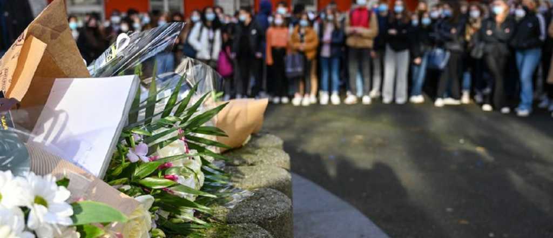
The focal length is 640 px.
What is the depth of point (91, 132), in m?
1.801
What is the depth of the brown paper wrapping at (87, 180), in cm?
164.6
